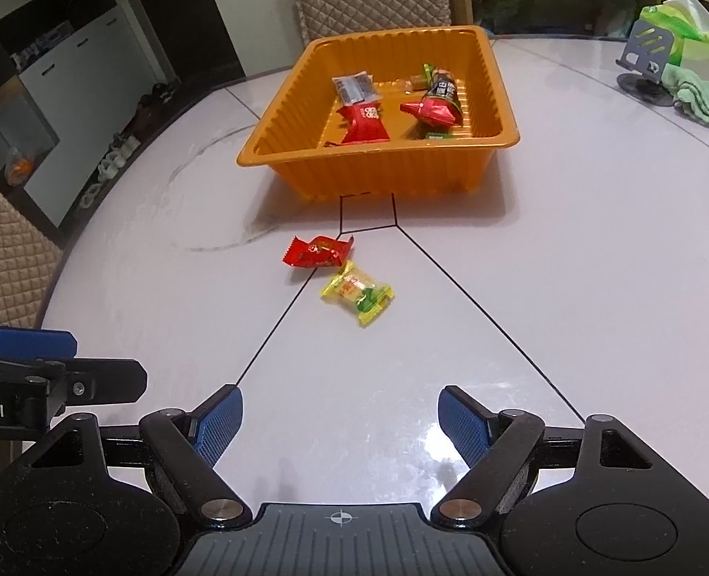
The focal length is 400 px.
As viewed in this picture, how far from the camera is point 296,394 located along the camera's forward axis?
0.821ft

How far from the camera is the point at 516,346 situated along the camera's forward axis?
0.239 m

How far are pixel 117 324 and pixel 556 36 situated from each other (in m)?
0.721

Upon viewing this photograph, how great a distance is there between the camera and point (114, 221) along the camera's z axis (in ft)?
1.388

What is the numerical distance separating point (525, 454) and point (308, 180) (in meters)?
0.297

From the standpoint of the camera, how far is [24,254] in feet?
2.457

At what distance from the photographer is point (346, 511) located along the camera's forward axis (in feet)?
0.189

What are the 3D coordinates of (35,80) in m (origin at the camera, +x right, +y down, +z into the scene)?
(-1.701, -1.134, 1.459)

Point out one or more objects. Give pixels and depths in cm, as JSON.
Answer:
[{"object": "red packet", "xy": [318, 252], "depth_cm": 28.8}]

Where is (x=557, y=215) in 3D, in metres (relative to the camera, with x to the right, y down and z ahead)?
(0.161, -0.058, 0.292)

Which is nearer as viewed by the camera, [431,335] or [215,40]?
[431,335]

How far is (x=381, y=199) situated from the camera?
1.112ft

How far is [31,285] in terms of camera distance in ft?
2.526

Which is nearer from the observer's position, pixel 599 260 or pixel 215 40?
pixel 599 260

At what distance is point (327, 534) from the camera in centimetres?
5.2

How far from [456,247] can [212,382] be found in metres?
0.201

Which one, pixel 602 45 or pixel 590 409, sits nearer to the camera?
pixel 590 409

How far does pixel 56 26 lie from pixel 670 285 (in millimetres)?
3036
